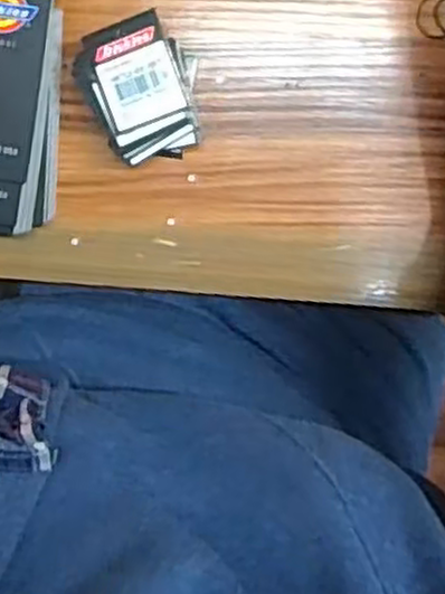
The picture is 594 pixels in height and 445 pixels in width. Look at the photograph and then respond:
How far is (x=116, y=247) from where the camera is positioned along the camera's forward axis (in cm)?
42.3

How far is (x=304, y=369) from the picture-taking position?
1.616ft

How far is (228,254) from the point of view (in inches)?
16.69

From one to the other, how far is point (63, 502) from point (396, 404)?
11.76 inches

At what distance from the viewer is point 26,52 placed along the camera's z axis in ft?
1.179

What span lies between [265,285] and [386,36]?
0.451 ft

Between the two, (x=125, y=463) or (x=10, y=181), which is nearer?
(x=125, y=463)

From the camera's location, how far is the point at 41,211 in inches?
16.05

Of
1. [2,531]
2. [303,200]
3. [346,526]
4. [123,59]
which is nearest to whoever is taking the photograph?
[2,531]

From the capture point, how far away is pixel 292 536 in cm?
28.9

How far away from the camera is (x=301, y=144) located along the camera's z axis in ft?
1.323

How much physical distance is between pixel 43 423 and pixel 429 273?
0.215m

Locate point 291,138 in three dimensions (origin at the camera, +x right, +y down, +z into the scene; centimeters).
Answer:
(3.4, -7.8, 40.3)

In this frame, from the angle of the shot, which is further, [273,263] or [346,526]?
[273,263]

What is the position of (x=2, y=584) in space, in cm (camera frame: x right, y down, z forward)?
(-6.2, 7.9, 23.9)

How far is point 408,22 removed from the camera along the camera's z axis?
39.0 cm

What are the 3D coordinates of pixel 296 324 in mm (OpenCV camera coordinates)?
(44, 15, 510)

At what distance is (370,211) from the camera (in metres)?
0.412

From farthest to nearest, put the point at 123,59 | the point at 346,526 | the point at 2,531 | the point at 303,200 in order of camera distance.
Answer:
the point at 303,200 > the point at 123,59 > the point at 346,526 > the point at 2,531

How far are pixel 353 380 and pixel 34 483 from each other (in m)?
0.287

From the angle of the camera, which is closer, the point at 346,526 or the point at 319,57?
the point at 346,526

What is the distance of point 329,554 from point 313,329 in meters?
0.248

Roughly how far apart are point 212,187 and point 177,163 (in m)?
0.021
